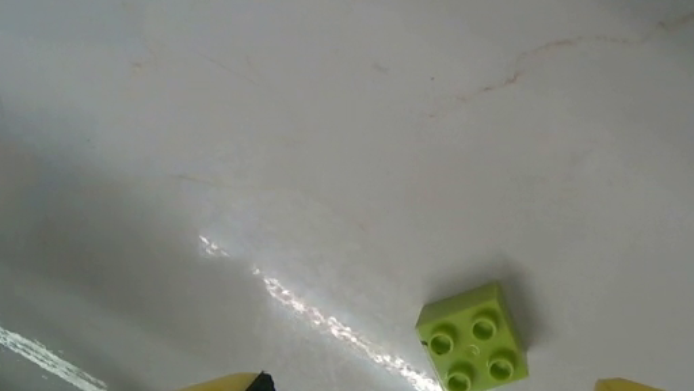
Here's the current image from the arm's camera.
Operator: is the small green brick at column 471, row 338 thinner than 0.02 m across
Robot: no
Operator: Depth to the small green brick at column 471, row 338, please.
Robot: 0.189 m
